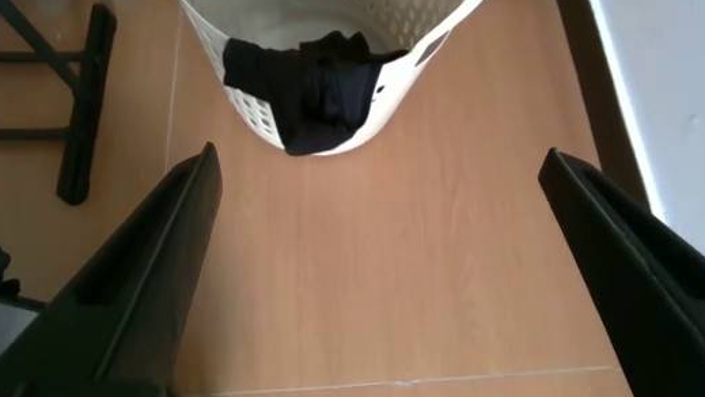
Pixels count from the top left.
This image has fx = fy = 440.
Judging by eye, pixel column 530, row 260 is 81.0 cm from the camera.
From the lens, pixel column 68, row 154 is about 77.6 cm away.
Judging by eye, pixel column 80, row 109 is 80.2 cm from the camera.
Looking through the camera, pixel column 616, row 381 is about 75.6 cm away.
Pixel column 421, row 386 lies at roughly 72.8 cm from the camera.
The distance between the camera and pixel column 651, row 16 comes out to 75.3 cm.
